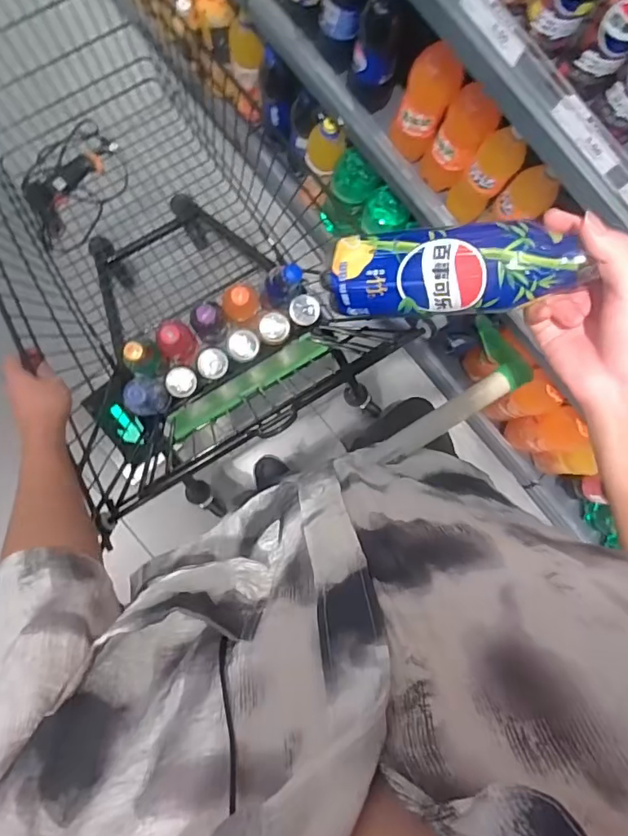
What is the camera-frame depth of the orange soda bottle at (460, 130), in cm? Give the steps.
Edges: (489, 97), (424, 180)
Actual span across the view ≈ 17.8 cm
Span in the image = √((489 − 424)² + (180 − 97)²) = 105 px
Focal length ≈ 510 px
Depth = focal length × actual span ÷ span in the image = 510 × 17.8 ÷ 105 = 86.5 cm
